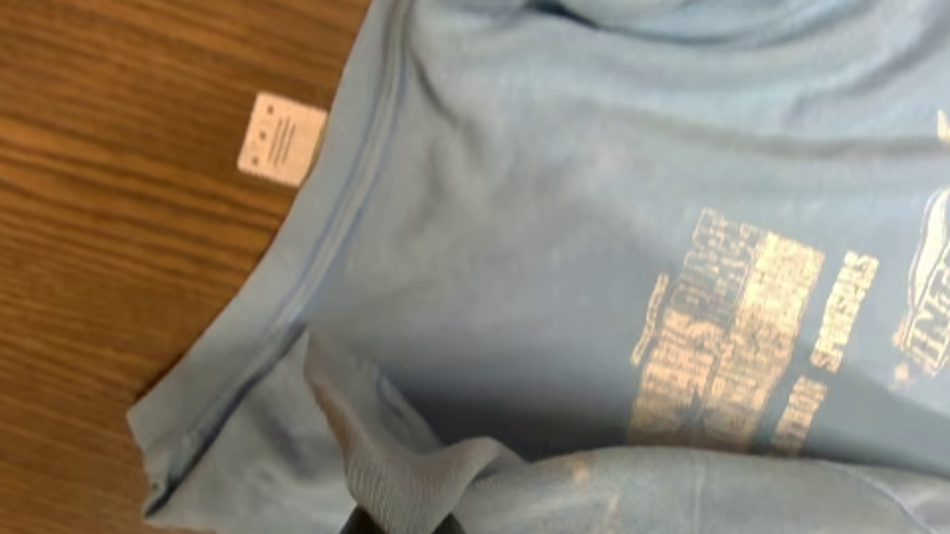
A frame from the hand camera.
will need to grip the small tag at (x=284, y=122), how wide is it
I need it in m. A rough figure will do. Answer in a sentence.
The breadth of the small tag at (x=284, y=122) is about 0.02m.
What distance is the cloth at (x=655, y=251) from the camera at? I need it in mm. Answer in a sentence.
The camera is separated from the cloth at (x=655, y=251) by 227mm.
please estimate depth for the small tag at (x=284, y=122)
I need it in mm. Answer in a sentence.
From where the picture was taken, the small tag at (x=284, y=122) is about 215mm away.
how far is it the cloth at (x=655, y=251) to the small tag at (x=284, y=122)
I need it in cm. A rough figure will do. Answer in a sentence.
Taking depth into account, the cloth at (x=655, y=251) and the small tag at (x=284, y=122) are 14cm apart.
